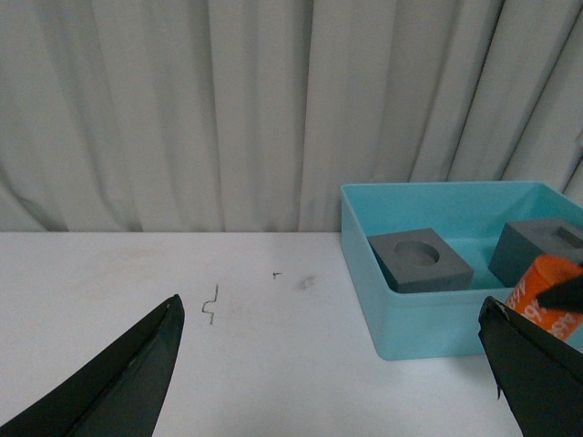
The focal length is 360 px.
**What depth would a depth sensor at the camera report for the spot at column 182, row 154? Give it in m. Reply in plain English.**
It's 0.515 m away.

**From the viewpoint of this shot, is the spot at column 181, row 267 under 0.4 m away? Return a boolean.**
false

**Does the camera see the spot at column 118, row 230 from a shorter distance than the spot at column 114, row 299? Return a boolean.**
false

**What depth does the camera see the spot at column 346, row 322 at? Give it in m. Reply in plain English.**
Roughly 0.439 m from the viewpoint.

